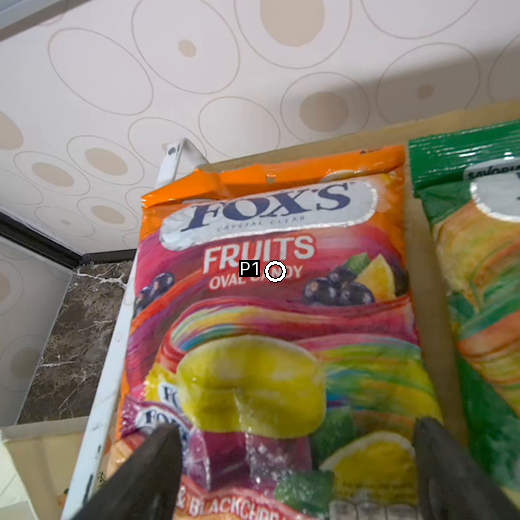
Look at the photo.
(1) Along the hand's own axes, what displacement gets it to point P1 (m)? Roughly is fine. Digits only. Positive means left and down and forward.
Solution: 0.01, -0.02, 0.05
